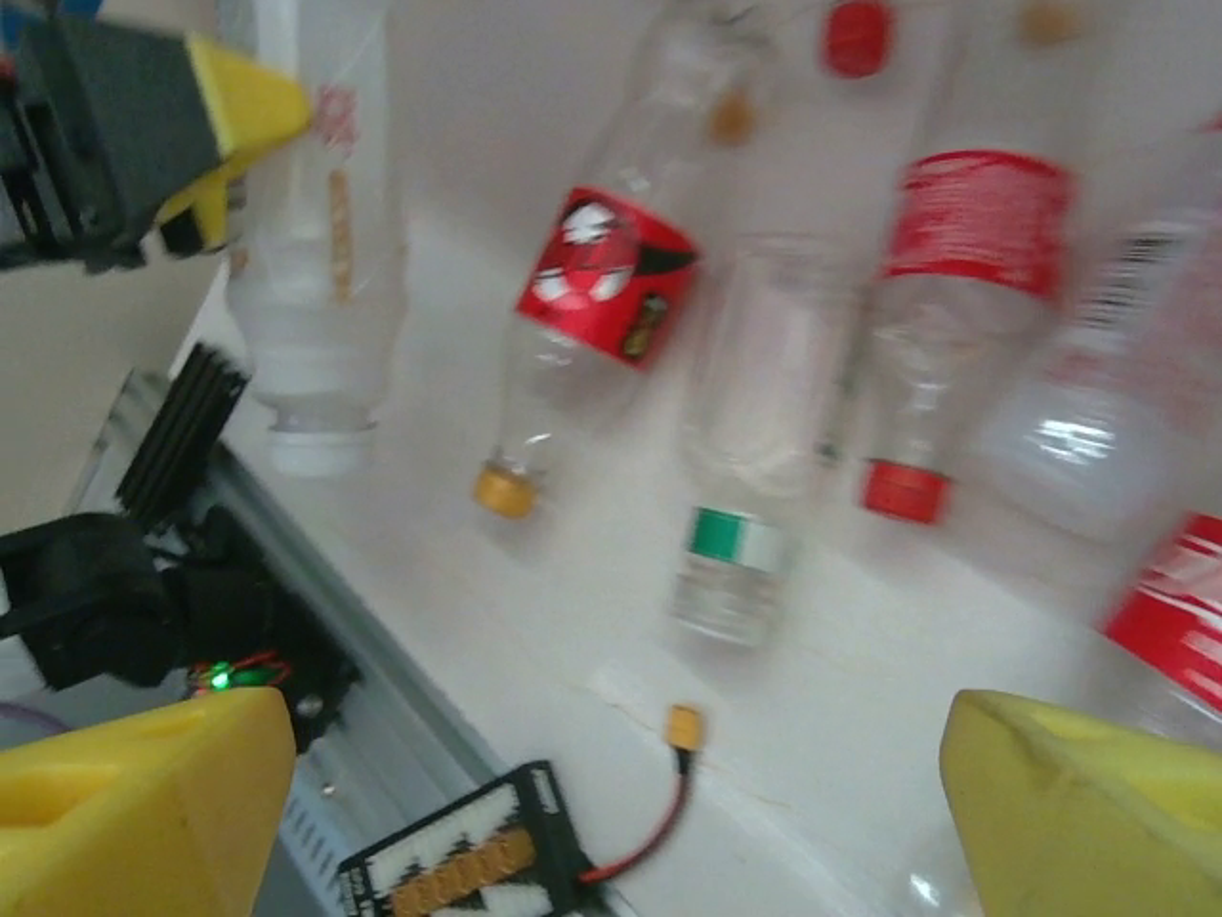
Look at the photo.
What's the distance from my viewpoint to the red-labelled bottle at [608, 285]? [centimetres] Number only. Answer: 32.8
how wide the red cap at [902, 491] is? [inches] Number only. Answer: 1.0
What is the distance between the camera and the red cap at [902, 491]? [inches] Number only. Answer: 10.4
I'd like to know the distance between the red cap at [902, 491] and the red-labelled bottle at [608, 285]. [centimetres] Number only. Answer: 15.0
